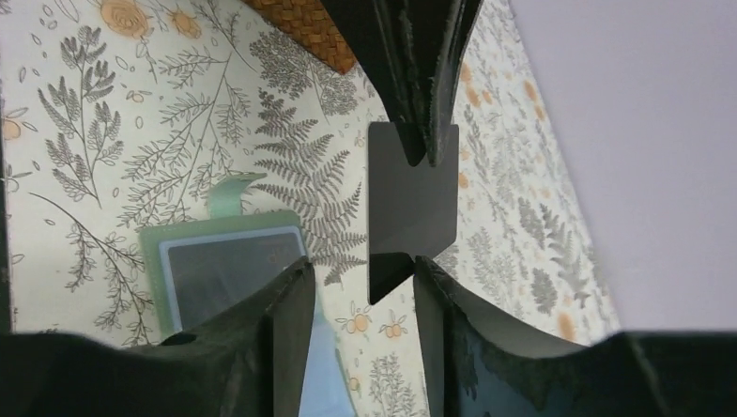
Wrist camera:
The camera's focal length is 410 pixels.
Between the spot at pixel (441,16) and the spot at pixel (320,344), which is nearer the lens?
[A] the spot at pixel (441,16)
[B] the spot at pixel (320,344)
[A]
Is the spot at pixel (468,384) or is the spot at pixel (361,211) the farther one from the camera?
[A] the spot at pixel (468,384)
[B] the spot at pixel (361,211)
[B]
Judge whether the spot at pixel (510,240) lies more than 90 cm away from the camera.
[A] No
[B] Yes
[A]
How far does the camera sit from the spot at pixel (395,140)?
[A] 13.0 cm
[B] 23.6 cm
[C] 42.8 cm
[A]
